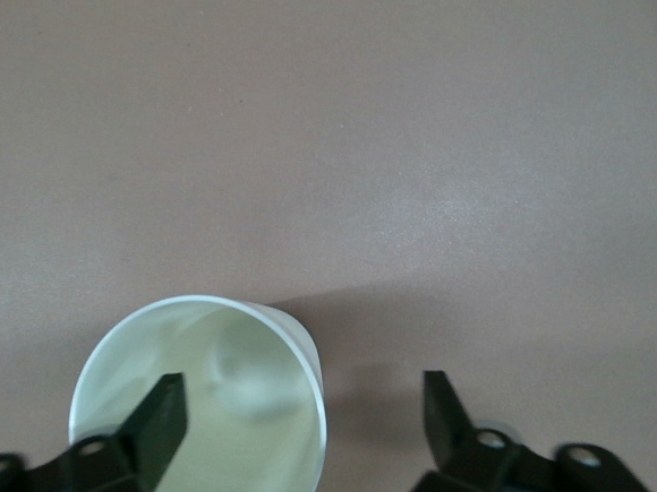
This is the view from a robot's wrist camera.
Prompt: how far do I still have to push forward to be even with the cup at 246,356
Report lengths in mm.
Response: 38

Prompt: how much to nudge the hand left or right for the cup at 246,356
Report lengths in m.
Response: 0.029 left

